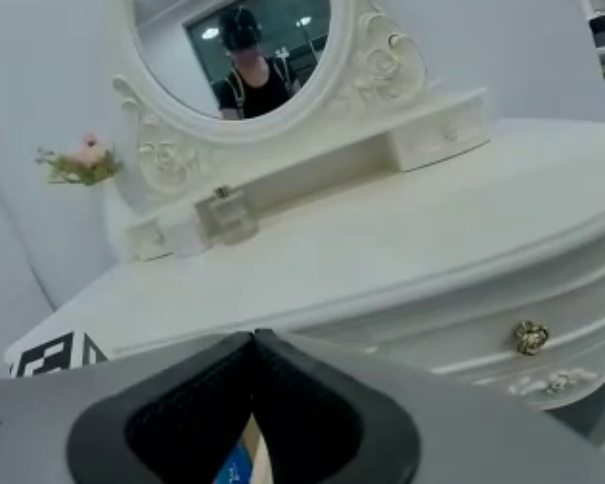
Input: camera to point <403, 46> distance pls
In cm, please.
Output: Roughly 47.0 centimetres from the viewpoint.
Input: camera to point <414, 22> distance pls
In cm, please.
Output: Roughly 45.8 centimetres from the viewpoint.
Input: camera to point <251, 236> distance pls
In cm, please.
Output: Roughly 45.9 centimetres from the viewpoint.
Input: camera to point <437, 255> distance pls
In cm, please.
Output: Roughly 23.3 centimetres from the viewpoint.
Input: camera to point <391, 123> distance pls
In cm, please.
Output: Roughly 43.2 centimetres from the viewpoint.
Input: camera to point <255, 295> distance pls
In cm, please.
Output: Roughly 29.0 centimetres from the viewpoint.
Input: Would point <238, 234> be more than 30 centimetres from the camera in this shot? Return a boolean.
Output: true
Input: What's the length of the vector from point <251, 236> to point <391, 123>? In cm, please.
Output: approx 28.8 centimetres
